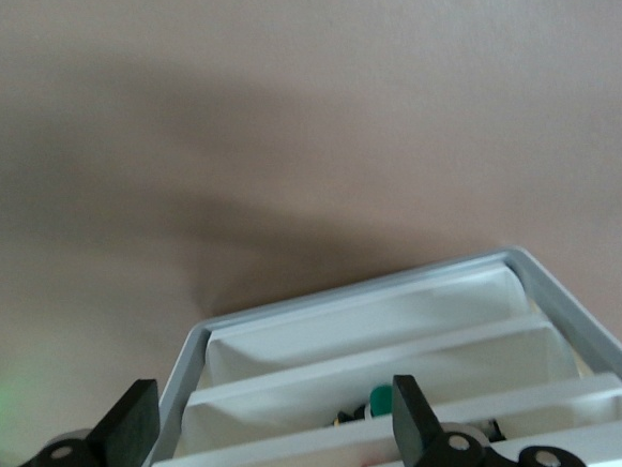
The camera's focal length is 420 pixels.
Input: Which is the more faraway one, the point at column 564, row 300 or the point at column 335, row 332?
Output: the point at column 335, row 332
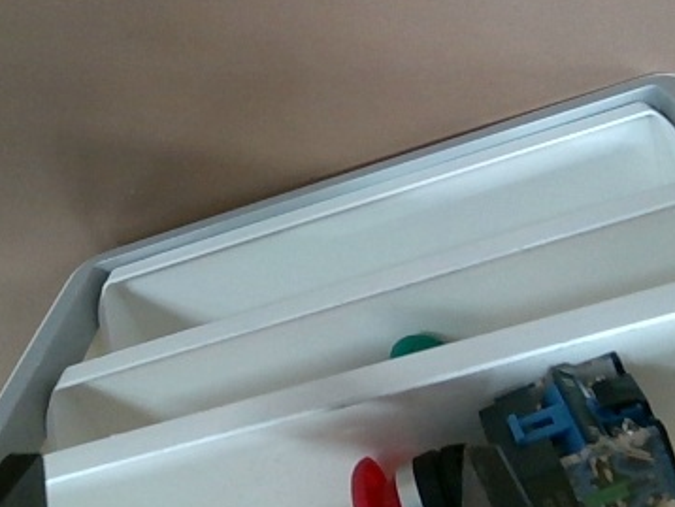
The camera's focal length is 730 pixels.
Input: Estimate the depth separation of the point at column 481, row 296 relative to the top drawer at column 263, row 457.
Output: 5.3 cm
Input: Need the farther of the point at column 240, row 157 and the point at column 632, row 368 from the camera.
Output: the point at column 240, row 157
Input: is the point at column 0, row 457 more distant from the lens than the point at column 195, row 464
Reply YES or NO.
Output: YES
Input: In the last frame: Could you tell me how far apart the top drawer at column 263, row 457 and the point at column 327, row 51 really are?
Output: 17.1 cm
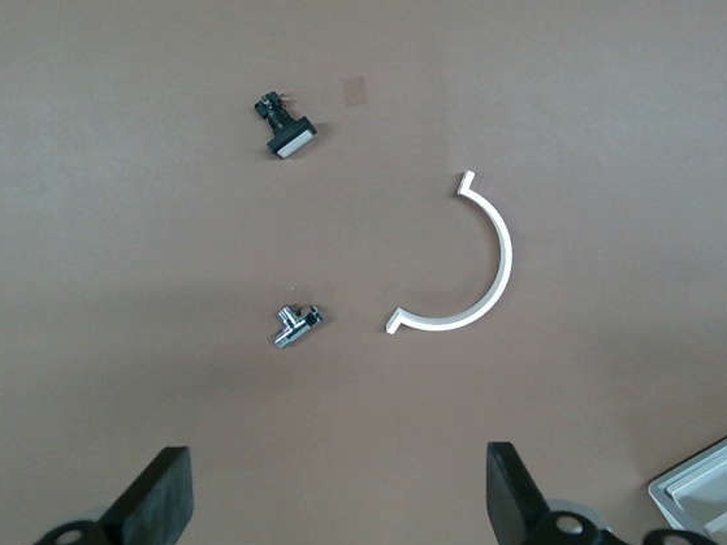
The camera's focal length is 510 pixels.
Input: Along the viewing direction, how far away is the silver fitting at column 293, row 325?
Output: 55.5 cm
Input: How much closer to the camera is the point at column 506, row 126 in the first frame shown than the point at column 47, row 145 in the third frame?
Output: 26.2 cm
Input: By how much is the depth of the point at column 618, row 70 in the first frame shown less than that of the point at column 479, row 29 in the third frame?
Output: 24.5 cm
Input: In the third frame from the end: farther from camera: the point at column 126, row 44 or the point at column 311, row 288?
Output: the point at column 311, row 288
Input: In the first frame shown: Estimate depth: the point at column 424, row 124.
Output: 29.2 cm
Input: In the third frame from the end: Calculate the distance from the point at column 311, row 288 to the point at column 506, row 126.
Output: 19.4 cm
